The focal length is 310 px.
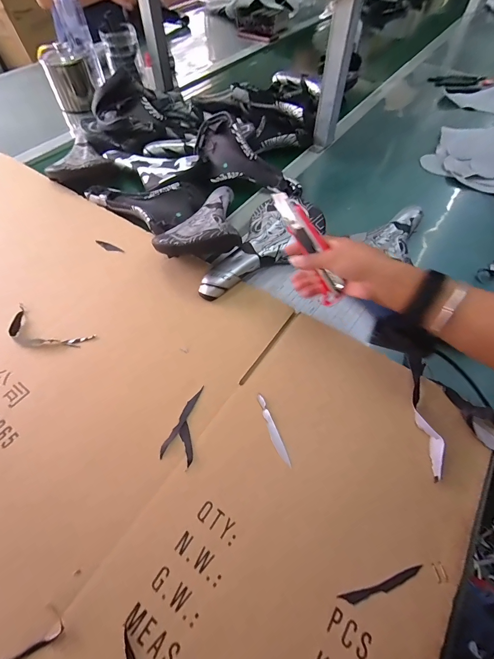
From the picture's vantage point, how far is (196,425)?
383 millimetres

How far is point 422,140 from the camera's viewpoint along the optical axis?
1.342 meters

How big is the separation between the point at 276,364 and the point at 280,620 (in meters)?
0.257

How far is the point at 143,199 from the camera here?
621 millimetres

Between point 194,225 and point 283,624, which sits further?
point 194,225

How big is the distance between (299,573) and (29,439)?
0.336 m

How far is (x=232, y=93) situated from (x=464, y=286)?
803mm

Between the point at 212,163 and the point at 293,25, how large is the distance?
1274 millimetres

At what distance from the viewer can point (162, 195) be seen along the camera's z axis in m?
0.618

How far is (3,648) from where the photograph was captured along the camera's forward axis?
270 millimetres

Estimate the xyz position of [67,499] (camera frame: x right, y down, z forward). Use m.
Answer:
(-0.197, 0.186, 0.343)

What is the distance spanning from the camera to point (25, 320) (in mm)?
464

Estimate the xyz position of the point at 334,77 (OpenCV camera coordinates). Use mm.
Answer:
(189, -547, 680)

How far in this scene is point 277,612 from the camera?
0.291 m

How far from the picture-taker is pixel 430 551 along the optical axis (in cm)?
31.8

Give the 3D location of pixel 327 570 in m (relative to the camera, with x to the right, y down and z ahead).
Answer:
(0.079, 0.237, 0.307)

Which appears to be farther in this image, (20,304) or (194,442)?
(20,304)

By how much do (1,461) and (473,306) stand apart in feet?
1.776

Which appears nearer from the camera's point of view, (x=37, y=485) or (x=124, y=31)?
(x=37, y=485)

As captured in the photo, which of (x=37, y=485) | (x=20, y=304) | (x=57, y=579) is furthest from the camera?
(x=20, y=304)

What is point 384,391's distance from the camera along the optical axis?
15.95 inches

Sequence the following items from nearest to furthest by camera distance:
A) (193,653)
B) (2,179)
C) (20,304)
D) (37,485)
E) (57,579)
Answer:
(193,653), (57,579), (37,485), (20,304), (2,179)

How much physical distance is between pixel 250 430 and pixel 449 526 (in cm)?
23.1
